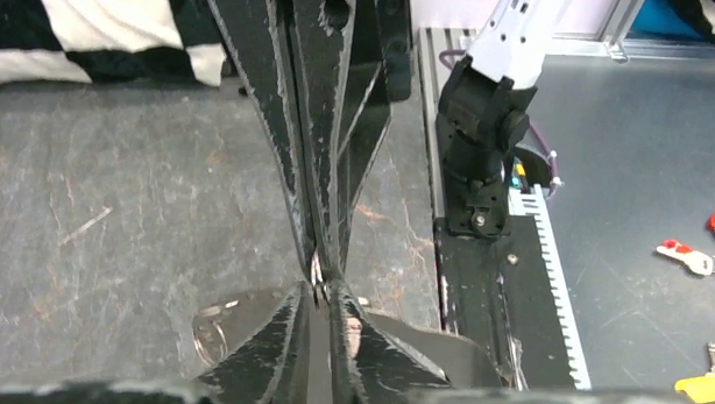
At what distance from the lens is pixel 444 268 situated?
0.536 metres

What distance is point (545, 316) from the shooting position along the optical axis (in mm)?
503

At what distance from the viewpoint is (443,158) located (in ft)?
2.026

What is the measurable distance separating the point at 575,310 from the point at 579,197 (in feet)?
0.509

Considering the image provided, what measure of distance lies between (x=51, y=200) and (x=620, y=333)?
629 millimetres

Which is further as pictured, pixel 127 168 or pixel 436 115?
pixel 436 115

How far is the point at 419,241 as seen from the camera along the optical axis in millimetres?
557

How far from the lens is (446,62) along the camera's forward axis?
30.01 inches

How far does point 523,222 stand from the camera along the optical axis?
1.896 ft

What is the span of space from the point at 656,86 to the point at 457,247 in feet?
1.419

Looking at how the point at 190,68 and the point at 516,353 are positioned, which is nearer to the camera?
the point at 516,353

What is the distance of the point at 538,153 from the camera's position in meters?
0.648

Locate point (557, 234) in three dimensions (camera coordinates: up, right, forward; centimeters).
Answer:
(-3.7, 22.1, 57.2)

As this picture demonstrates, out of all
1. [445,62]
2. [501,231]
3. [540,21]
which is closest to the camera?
[540,21]

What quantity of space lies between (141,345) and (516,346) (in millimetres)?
357

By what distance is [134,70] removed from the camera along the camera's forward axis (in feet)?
2.142

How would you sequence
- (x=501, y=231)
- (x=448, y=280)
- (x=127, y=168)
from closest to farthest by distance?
(x=448, y=280), (x=501, y=231), (x=127, y=168)

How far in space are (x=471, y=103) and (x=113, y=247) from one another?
0.404 metres

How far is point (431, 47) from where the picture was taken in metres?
0.796

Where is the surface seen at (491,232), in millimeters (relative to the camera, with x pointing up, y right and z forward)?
(-34, 145, 558)

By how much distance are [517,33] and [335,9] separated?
36.7 cm

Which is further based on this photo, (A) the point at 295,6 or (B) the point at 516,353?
(B) the point at 516,353

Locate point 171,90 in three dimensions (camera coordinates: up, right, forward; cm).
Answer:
(15.7, -26.2, 70.0)
